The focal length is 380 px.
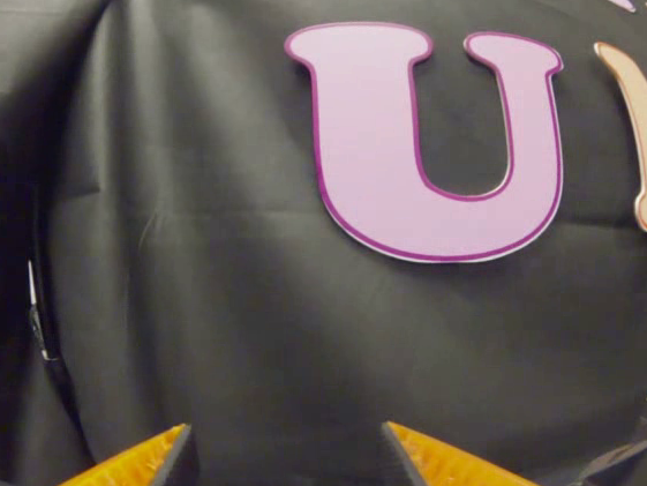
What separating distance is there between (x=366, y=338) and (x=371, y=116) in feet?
0.660

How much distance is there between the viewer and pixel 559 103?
0.983 feet

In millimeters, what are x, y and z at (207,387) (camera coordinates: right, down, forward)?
(-94, 134, 276)

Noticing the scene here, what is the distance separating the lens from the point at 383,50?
0.286 metres

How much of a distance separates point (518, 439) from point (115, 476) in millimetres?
353

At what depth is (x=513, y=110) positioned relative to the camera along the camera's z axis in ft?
0.955

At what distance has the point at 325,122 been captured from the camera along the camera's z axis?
28.4 cm

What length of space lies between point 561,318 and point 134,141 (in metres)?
0.416

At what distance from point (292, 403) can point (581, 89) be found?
1.495 feet

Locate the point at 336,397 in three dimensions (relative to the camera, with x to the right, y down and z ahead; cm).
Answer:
(1.2, 14.2, 28.1)

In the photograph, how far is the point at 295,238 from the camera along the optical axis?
285 mm

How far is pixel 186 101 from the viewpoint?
0.934ft

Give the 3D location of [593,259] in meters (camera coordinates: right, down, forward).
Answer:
(0.262, 0.009, 0.298)

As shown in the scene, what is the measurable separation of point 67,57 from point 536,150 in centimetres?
44.8

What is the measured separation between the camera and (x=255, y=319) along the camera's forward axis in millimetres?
280

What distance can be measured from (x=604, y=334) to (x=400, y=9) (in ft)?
1.364

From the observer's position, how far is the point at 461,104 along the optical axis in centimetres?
29.2

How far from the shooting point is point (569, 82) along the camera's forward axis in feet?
0.984
